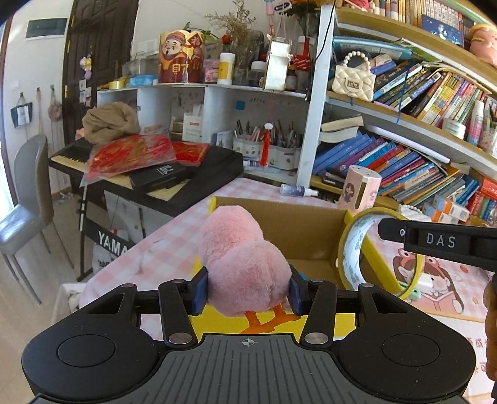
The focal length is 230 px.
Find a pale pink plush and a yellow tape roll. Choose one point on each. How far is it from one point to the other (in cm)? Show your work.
Pale pink plush: pixel (251, 278), depth ~ 10.9 cm
Yellow tape roll: pixel (354, 233), depth ~ 19.4 cm
Difference across the image ~ 9.5 cm
Depth difference = 19.4 - 10.9 = 8.5 cm
Straight-line distance = sqrt(difference across the image**2 + depth difference**2) = sqrt(9.5**2 + 8.5**2) = 12.7 cm
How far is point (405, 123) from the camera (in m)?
0.587
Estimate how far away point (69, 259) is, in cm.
113.4
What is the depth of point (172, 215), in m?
0.563
